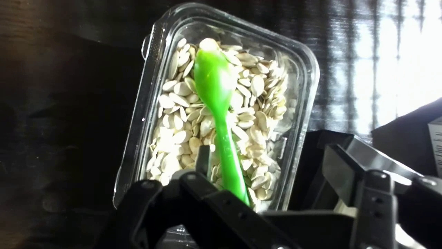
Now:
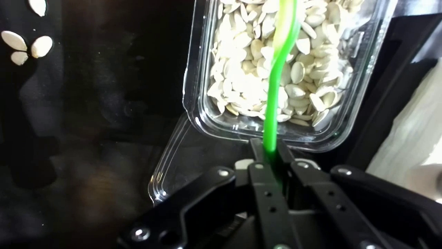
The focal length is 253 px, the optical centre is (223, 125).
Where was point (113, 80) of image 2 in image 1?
[35, 170]
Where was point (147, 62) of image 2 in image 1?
[79, 151]
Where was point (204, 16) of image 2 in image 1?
[143, 119]
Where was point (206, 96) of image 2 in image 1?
hidden
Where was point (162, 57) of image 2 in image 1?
[96, 147]
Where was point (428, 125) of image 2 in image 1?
hidden
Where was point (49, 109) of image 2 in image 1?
out of view
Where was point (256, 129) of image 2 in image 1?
hidden
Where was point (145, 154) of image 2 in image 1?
out of view
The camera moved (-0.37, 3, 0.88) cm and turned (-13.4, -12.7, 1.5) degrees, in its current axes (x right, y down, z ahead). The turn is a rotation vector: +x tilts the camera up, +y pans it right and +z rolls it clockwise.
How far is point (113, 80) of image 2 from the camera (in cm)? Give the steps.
In image 1: (35, 170)
Lens distortion: small
Corrected for the turn = (35, 170) rotated by (13.4, 12.7, -1.5) degrees = (113, 112)
Shift in y = 112 - 80 = 32 px
Pixels from centre = 112 - 125 = -13 px
Depth = (focal length * move down - pixels from centre * move ahead) / shift = (253 * 3 - (-13) * 0.88) / 32 = (759 - (-11.44)) / 32 = 770.44 / 32 = 24.1 cm
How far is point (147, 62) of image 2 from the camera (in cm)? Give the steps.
In image 1: (79, 151)
Lens distortion: small
Corrected for the turn = (79, 151) rotated by (13.4, 12.7, -1.5) degrees = (146, 94)
Shift in y = 94 - 62 = 32 px
Pixels from centre = 94 - 125 = -31 px
Depth = (focal length * move down - pixels from centre * move ahead) / shift = (253 * 3 - (-31) * 0.88) / 32 = (759 - (-27.28)) / 32 = 786.28 / 32 = 24.6 cm
